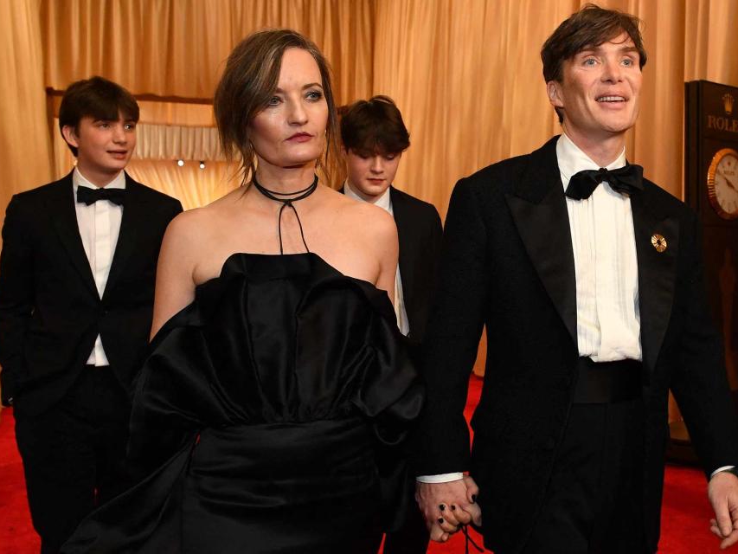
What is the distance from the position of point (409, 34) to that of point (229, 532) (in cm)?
860

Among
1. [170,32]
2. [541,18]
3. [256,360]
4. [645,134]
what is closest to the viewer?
[256,360]

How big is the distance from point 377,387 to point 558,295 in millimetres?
441

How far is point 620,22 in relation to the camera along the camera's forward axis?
1.92m

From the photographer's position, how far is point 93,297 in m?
2.93

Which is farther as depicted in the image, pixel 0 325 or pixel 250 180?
pixel 0 325

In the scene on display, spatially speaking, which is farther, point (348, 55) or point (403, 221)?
point (348, 55)

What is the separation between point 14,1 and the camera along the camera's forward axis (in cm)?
707

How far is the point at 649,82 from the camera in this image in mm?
5863

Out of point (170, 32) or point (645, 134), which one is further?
point (170, 32)

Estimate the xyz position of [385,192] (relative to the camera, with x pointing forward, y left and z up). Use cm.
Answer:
(317, -6, 33)

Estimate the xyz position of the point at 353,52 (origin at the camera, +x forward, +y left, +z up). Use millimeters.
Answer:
(10296, 196, 2819)

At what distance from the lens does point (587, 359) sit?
1.80 meters

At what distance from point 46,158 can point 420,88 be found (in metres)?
4.11

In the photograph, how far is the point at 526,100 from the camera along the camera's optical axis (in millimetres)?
7388

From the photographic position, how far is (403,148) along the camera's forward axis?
3.22m

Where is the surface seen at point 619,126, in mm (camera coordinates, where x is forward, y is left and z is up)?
(1881, -573, 344)

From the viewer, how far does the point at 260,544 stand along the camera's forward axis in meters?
1.65

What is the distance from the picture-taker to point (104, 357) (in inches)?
115

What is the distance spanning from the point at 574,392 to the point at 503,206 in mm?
448

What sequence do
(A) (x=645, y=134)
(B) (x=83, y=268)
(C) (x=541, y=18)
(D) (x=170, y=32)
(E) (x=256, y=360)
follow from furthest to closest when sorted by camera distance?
(D) (x=170, y=32), (C) (x=541, y=18), (A) (x=645, y=134), (B) (x=83, y=268), (E) (x=256, y=360)

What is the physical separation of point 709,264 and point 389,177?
2.66 m

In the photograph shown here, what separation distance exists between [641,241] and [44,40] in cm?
819
